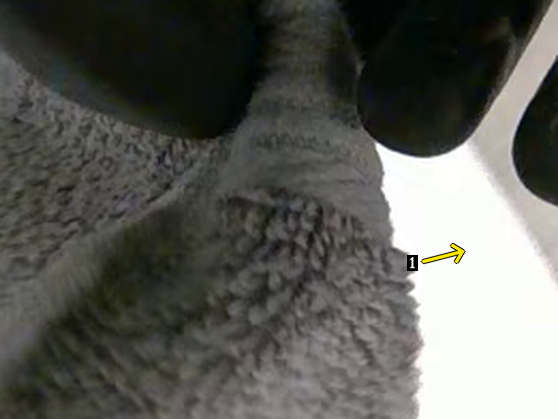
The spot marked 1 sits 0.645 metres from the camera.
